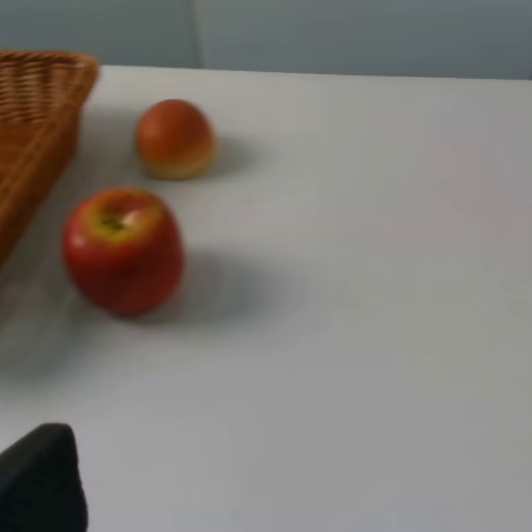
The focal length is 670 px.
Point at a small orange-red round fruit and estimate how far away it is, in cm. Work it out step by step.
Position in the image: (176, 140)
Edge pixels: (134, 139), (214, 139)
Size in pixels = 214 - 134 = 80 px
True size ≈ 6.5 cm
Depth = focal length * true size / size in pixels = 670 * 6.5 / 80 = 54.4 cm
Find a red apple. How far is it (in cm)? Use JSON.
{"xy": [125, 251], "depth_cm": 42.6}
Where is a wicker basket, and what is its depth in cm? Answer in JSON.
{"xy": [4, 144], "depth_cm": 59.0}
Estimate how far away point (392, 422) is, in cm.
41.0
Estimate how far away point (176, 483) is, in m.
0.390
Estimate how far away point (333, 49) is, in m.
0.759
